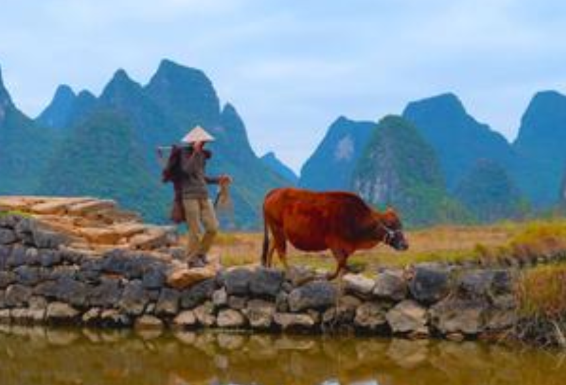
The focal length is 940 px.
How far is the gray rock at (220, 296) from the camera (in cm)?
1000.0
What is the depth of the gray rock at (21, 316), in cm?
1118.0
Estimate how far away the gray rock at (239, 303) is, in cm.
992.2
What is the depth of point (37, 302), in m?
11.148
